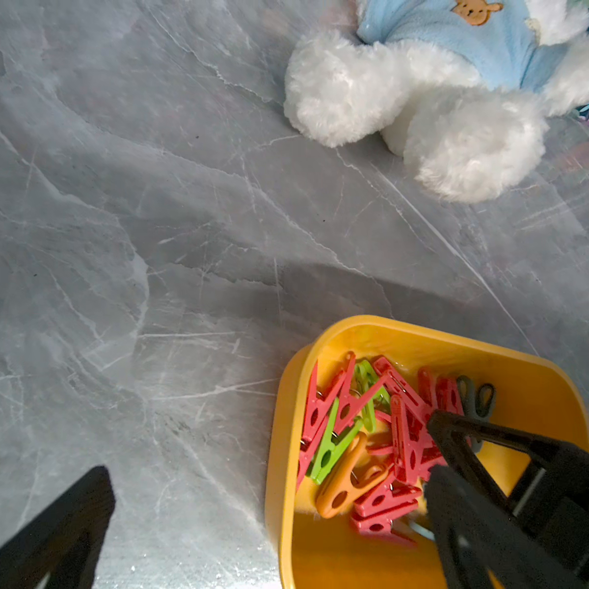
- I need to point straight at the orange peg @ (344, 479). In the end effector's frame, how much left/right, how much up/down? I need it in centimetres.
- Shift 4.7 cm right and 12.3 cm down.
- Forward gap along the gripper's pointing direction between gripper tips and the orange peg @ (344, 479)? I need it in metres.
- 0.089 m forward.
